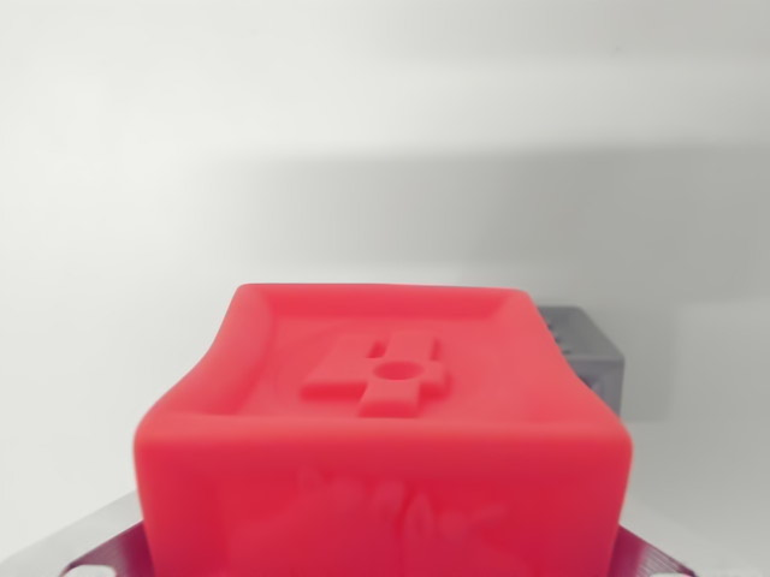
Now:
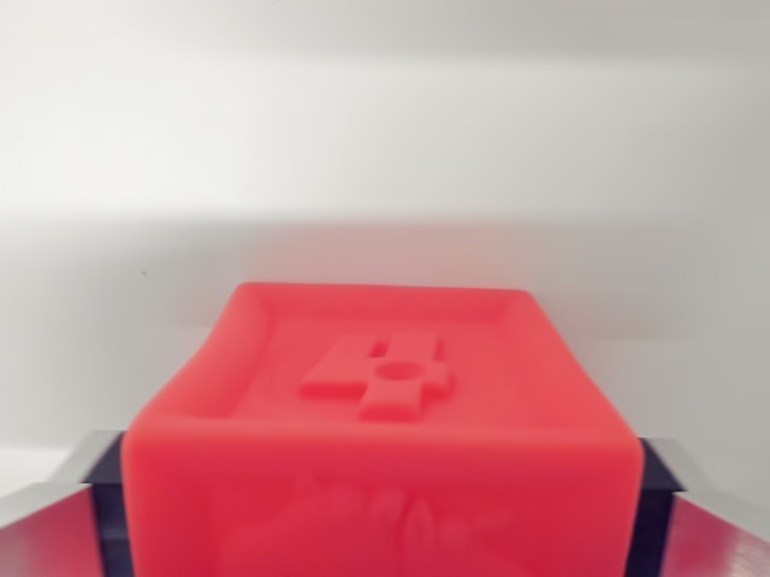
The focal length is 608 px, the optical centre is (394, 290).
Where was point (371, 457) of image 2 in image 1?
moved
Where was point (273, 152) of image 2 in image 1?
out of view
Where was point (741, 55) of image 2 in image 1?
out of view
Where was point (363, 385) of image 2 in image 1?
moved
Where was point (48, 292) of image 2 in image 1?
out of view
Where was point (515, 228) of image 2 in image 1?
out of view
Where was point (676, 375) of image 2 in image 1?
out of view
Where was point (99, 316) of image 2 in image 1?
out of view
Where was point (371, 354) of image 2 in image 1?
moved
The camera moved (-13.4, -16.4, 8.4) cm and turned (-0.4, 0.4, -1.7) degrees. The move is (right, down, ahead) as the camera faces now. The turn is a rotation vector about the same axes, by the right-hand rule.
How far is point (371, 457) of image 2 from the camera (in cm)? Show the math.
In image 1: it moved, so can't triangulate
Depth ≈ 6.9 cm
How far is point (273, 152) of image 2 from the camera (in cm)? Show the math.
In image 1: out of view, so can't triangulate
Depth ≈ 10.5 cm
